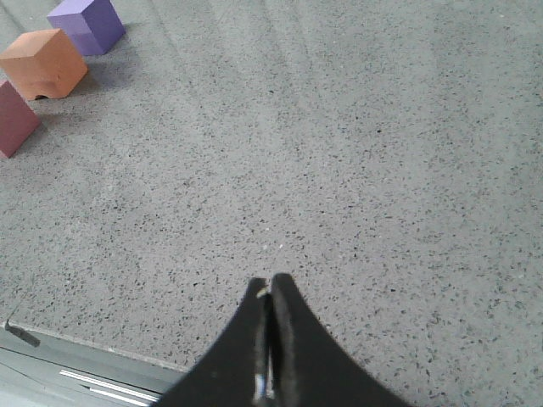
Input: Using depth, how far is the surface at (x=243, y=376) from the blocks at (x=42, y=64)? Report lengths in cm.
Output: approximately 51.6 cm
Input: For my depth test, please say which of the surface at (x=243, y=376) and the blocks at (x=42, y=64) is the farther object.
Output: the blocks at (x=42, y=64)
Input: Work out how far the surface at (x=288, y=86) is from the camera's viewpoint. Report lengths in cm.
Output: approximately 42.0 cm
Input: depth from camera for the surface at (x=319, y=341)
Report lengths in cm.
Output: approximately 8.0 cm
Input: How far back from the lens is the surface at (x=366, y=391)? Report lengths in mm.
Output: approximately 64 mm
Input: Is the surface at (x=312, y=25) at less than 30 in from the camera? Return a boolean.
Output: true
